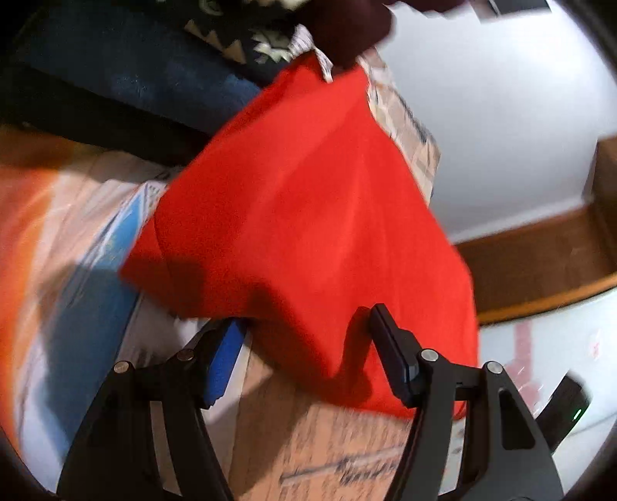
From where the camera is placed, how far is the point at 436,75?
0.856 meters

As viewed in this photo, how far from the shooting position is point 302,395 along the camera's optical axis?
0.114m

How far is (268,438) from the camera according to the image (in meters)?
0.093

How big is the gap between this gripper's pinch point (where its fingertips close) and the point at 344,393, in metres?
0.050

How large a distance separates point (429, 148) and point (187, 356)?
717 millimetres

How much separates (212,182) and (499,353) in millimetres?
1371

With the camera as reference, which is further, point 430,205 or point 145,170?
point 430,205

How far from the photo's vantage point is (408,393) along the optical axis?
61mm

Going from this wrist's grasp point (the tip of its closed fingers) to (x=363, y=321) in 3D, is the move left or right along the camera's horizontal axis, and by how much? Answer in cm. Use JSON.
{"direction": "right", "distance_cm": 2.8}

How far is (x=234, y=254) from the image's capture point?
0.071m

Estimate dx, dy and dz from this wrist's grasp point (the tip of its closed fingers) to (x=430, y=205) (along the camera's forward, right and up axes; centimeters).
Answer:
(161.2, 101.1, 41.0)

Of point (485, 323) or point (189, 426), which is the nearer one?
point (189, 426)

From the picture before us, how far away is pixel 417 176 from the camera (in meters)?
0.537

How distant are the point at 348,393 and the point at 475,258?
2.201 m

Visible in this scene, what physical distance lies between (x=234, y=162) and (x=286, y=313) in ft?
0.180

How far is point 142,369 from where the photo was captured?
0.061 meters

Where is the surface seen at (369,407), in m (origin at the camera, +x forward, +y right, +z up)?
(0.111, 0.035, -0.090)

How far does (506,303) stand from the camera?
1.349 metres

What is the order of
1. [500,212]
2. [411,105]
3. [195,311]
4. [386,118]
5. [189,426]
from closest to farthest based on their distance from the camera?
[189,426]
[195,311]
[386,118]
[411,105]
[500,212]

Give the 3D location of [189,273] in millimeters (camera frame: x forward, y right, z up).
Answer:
(73, -40, -8)

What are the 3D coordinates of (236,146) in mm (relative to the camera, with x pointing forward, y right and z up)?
(73, -25, 36)

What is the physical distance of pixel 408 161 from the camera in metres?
0.502

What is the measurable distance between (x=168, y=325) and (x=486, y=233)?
2.402 metres

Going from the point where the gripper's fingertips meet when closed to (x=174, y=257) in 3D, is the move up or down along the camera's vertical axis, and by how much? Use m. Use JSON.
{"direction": "up", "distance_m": 0.033}

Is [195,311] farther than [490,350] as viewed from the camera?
No

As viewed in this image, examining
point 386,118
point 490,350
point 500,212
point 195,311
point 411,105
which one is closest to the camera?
point 195,311

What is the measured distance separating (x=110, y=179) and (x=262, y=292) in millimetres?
120
